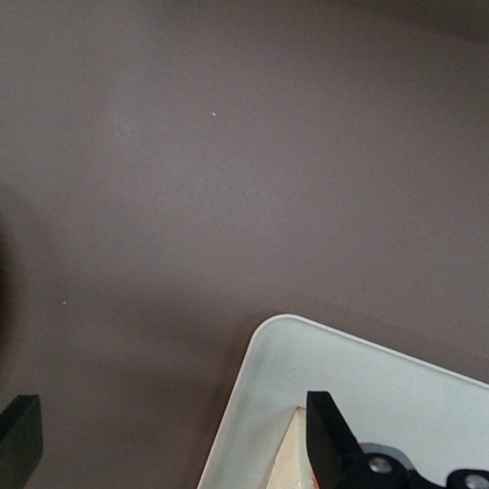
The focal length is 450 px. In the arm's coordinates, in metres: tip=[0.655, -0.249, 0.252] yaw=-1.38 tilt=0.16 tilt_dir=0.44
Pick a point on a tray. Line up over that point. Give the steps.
Tray: pixel (387, 402)
Going straight down, the gripper lands at: (200, 289)
Error right in the picture ≈ 0.166 m
Error up in the picture ≈ -0.102 m
Picture right, in the arm's axes = (cos(yaw), sin(yaw)) = (cos(-1.38), sin(-1.38)) = (0.190, -0.982)
Picture up, in the arm's axes = (-sin(yaw), cos(yaw)) = (0.982, 0.190)
Move = error right × picture right + error up × picture up = 0.166 × (0.190, -0.982) + (-0.102) × (0.982, 0.190) = (-0.069, -0.182) m
Target = tip + move = (0.655, -0.249) + (-0.069, -0.182) = (0.586, -0.431) m
Length of the move = √((-0.069)² + (-0.182)²) = 0.195 m
Lined up already (within 0.02 m)? 0.195 ≥ 0.02, so no
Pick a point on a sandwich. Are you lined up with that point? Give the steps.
Sandwich: pixel (292, 460)
Going straight down, the gripper lands at: (200, 289)
Error right in the picture ≈ 0.080 m
Error up in the picture ≈ -0.153 m
Picture right, in the arm's axes = (cos(yaw), sin(yaw)) = (cos(-1.38), sin(-1.38)) = (0.190, -0.982)
Picture up, in the arm's axes = (-sin(yaw), cos(yaw)) = (0.982, 0.190)
Move = error right × picture right + error up × picture up = 0.080 × (0.190, -0.982) + (-0.153) × (0.982, 0.190) = (-0.135, -0.108) m
Target = tip + move = (0.655, -0.249) + (-0.135, -0.108) = (0.520, -0.357) m
Length of the move = √((-0.135)² + (-0.108)²) = 0.173 m
Lined up (within 0.02 m)? 0.173 ≥ 0.02, so no
